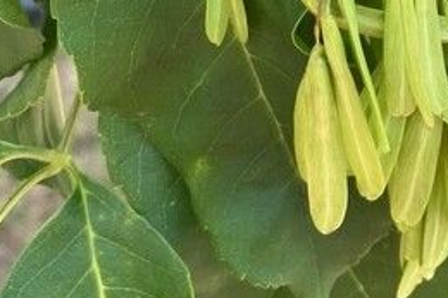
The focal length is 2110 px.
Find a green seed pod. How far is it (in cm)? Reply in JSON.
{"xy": [321, 147], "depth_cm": 39.5}
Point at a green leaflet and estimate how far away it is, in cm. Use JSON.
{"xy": [174, 59], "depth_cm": 43.7}
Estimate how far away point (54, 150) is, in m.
0.477
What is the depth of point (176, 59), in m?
0.437
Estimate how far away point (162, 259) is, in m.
0.449
